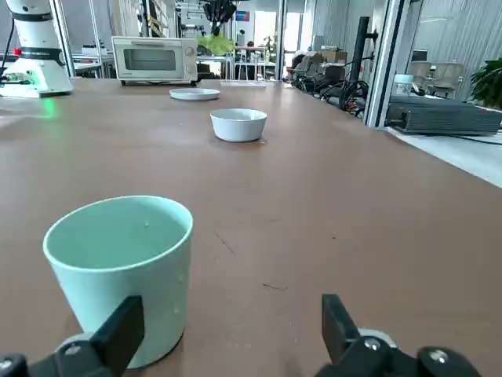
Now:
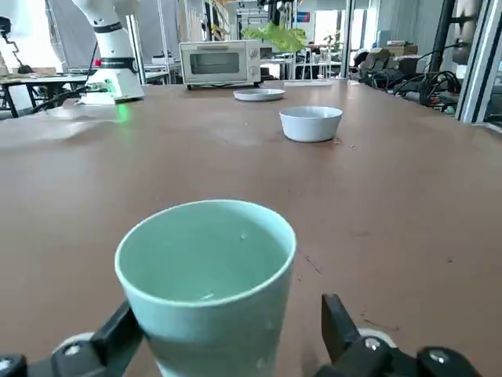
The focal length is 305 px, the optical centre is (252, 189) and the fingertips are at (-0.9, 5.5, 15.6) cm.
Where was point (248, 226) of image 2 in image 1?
[153, 214]
